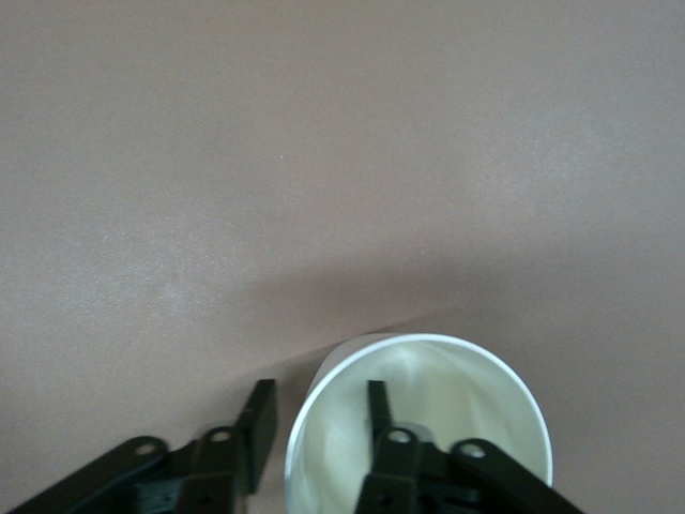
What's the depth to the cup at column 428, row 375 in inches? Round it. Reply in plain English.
From the lens, the cup at column 428, row 375 is about 7 inches away.
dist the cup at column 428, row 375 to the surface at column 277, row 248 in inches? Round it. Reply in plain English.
Going straight from the cup at column 428, row 375 to the surface at column 277, row 248 covers 4 inches.
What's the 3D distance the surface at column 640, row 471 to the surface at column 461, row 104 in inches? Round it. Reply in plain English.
The 3D distance between the surface at column 640, row 471 and the surface at column 461, row 104 comes to 8 inches.
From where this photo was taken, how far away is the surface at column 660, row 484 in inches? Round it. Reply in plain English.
Along the camera's viewing axis, the surface at column 660, row 484 is 8 inches out.
